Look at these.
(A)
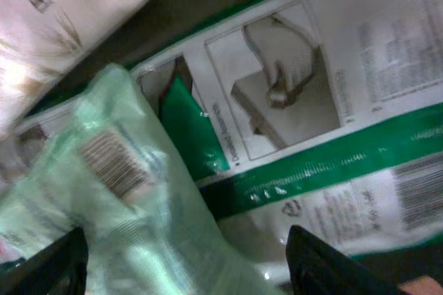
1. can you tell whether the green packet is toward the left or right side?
Left.
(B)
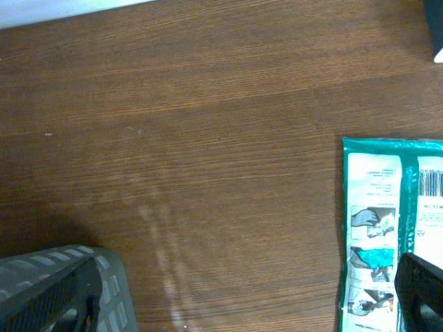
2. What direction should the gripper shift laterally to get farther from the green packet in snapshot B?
Left.
